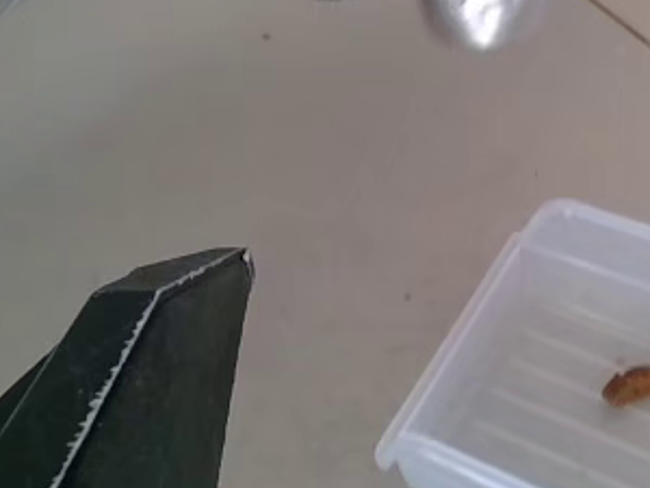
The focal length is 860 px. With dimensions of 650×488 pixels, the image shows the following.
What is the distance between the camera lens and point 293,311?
12.70 inches

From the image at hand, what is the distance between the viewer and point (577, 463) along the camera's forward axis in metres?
0.262

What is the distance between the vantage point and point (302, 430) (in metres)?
0.289

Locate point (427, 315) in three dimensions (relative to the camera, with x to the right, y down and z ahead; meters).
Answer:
(0.038, 0.026, 0.311)

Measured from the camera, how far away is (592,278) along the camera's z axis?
0.296 m

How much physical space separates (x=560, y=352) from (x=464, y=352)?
0.038 metres

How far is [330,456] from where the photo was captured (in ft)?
0.921

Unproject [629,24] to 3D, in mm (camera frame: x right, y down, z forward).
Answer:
(150, -108, 404)

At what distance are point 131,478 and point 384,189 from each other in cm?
29.0

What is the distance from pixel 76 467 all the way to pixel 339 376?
239mm

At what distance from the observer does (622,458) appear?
260 millimetres

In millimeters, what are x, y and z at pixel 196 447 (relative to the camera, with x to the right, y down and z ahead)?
(-12, 20, 87)

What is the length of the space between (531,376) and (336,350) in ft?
0.227

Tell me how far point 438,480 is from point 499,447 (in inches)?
1.05

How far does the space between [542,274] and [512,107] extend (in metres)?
0.105

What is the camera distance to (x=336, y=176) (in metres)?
0.367

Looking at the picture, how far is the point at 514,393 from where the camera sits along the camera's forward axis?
283 millimetres

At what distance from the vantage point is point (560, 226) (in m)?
0.297
